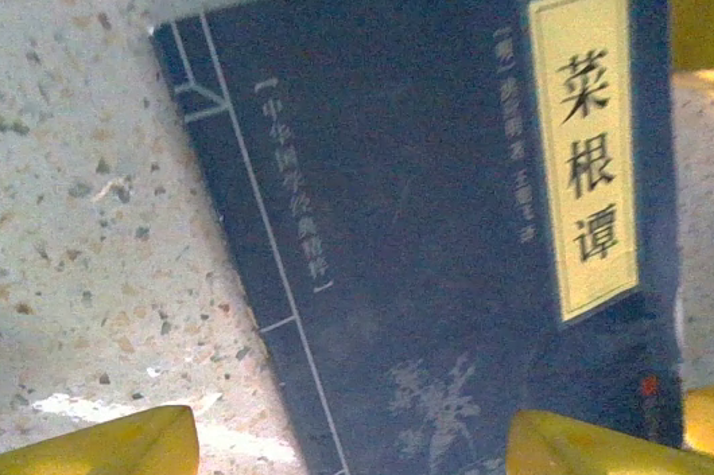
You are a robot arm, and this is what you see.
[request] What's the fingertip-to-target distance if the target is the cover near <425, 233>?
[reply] Approximately 0.056 m
